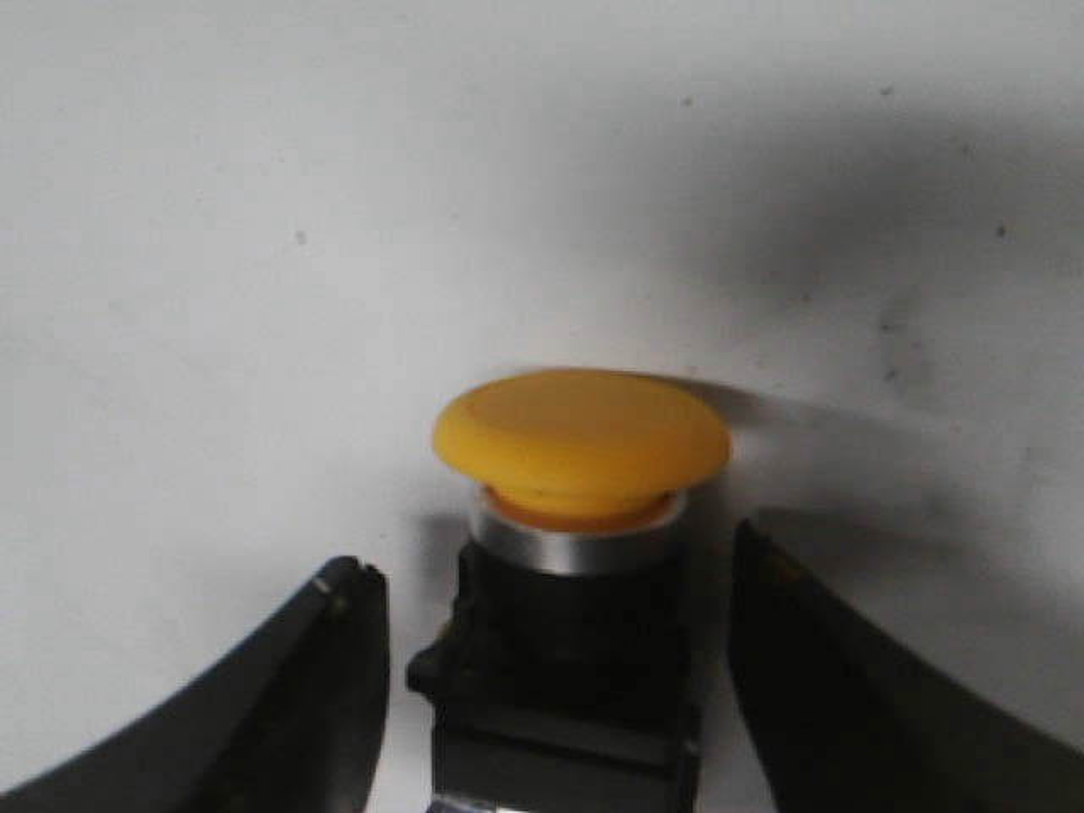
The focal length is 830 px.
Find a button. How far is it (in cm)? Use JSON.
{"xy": [573, 447], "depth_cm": 9.4}
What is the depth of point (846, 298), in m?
0.118
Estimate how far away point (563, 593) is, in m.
0.102
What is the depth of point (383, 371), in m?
0.136
